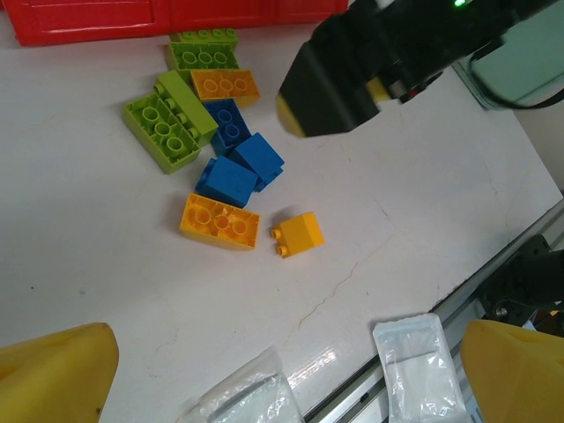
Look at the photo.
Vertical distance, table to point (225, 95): 20 millimeters.
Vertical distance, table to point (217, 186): 32 millimeters.
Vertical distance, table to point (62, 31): 29 millimeters.
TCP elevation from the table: 197 millimeters.
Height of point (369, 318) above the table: 0 millimeters.
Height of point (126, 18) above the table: 34 millimeters.
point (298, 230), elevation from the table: 26 millimeters.
